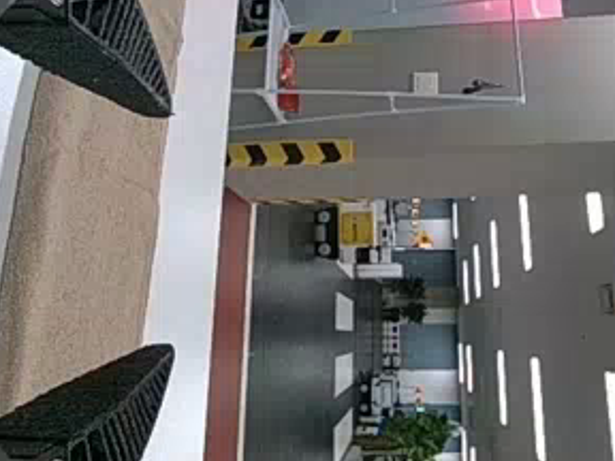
Q: What is the distance between the camera and the spot at <82, 329>?
[a] 0.38 meters
[b] 0.74 meters
A: [a]
Q: how far between the spot at <581, 289> and the spot at <408, 229>
[a] 5.38 meters
[b] 7.70 meters
[c] 15.75 meters
[d] 11.01 meters
A: [a]
Q: depth of the spot at <408, 229>
[a] 9.49 meters
[b] 2.08 meters
[c] 4.44 meters
A: [a]
Q: Depth to the spot at <581, 289>, please.
[a] 2.01 meters
[b] 17.86 meters
[c] 4.16 meters
[d] 8.62 meters
A: [c]
Q: ok so the spot at <594, 453> and the spot at <451, 48>, which one is further away from the camera in this shot
[a] the spot at <594, 453>
[b] the spot at <451, 48>
A: [a]
Q: Is the distance from the camera to the spot at <598, 327> smaller than the distance from the camera to the spot at <400, 69>?
[a] Yes
[b] No
A: [b]
Q: What's the 3D distance the spot at <594, 453> to the spot at <82, 329>?
[a] 3.49 meters
[b] 4.90 meters
[c] 2.48 meters
A: [b]
Q: Could you work out the distance between the spot at <400, 69> and the spot at <451, 48>?
[a] 0.28 meters
[b] 0.50 meters
A: [a]
